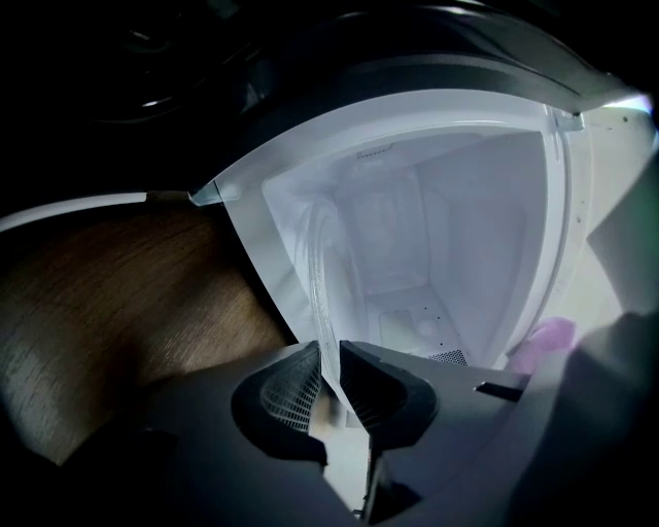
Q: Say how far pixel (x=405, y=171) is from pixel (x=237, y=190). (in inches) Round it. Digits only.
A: 12
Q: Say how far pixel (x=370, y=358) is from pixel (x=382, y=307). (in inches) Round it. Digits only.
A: 12
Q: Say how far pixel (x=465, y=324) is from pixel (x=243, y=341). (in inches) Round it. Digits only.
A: 12
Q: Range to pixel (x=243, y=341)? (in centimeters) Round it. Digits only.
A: 10
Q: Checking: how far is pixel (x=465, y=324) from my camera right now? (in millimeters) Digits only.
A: 204
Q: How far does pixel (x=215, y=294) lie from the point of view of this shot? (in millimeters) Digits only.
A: 87
